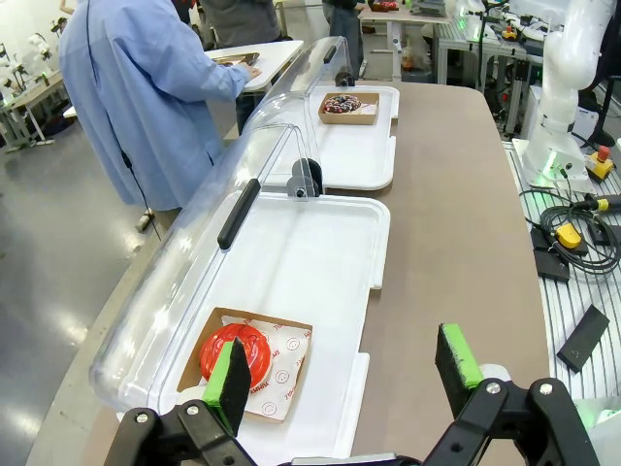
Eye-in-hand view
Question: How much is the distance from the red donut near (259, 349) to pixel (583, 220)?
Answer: Just about 82.8 centimetres.

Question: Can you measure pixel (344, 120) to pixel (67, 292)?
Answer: About 183.2 centimetres apart.

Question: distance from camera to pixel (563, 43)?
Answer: It's 57.3 centimetres away.

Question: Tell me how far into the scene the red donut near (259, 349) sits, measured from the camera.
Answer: Maybe 41.8 centimetres.

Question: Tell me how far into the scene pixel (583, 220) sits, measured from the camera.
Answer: Pixel (583, 220) sits about 70.1 centimetres away.

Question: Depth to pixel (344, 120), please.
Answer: Estimated at 80.3 centimetres.

